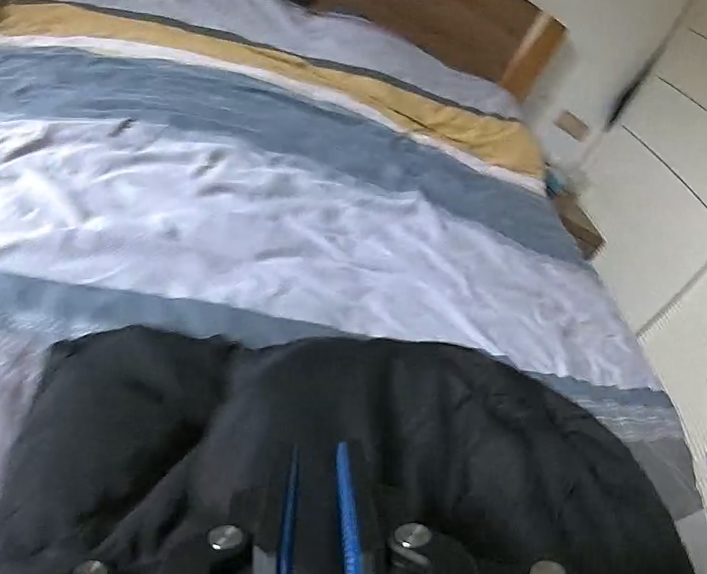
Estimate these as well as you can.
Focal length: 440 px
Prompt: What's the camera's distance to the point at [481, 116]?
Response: 46.0 in.

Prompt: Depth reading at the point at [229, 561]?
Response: 2.7 in.

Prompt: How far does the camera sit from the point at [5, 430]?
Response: 8.9 in.

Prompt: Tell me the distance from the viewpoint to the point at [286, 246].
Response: 20.0 in.

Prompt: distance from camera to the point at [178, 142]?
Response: 22.1 in.

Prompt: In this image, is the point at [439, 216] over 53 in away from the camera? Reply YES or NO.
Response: NO.

